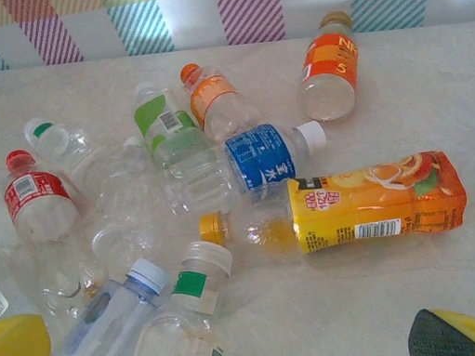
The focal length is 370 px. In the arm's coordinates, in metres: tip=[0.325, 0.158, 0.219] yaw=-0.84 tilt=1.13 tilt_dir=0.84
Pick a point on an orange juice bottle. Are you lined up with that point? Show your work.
Orange juice bottle: at (415, 194)
Going straight down, the gripper lands: below the image
Error right in the image ≈ 0.106 m
Error up in the image ≈ 0.133 m
Image right, in the arm's axes = (cos(yaw), sin(yaw)) = (cos(-0.84), sin(-0.84)) = (0.667, -0.745)
Image up, in the arm's axes = (-sin(yaw), cos(yaw)) = (0.745, 0.667)
Move = error right × image right + error up × image up = 0.106 × (0.667, -0.745) + 0.133 × (0.745, 0.667) = (0.170, 0.010) m
Goal = tip + move = (0.325, 0.158) + (0.170, 0.010) = (0.495, 0.168) m
Distance to move = √(0.170² + 0.010²) = 0.170 m
Lined up (within 0.02 m)? 0.170 ≥ 0.02, so no
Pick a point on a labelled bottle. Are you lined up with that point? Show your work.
Labelled bottle: at (327, 85)
Going straight down, the gripper lands: below the image
Error right in the image ≈ 0.068 m
Error up in the image ≈ 0.279 m
Image right, in the arm's axes = (cos(yaw), sin(yaw)) = (cos(-0.84), sin(-0.84)) = (0.667, -0.745)
Image up, in the arm's axes = (-sin(yaw), cos(yaw)) = (0.745, 0.667)
Move = error right × image right + error up × image up = 0.068 × (0.667, -0.745) + 0.279 × (0.745, 0.667) = (0.253, 0.135) m
Goal = tip + move = (0.325, 0.158) + (0.253, 0.135) = (0.578, 0.293) m
Distance to move = √(0.253² + 0.135²) = 0.287 m
Lined up (within 0.02 m)? 0.287 ≥ 0.02, so no
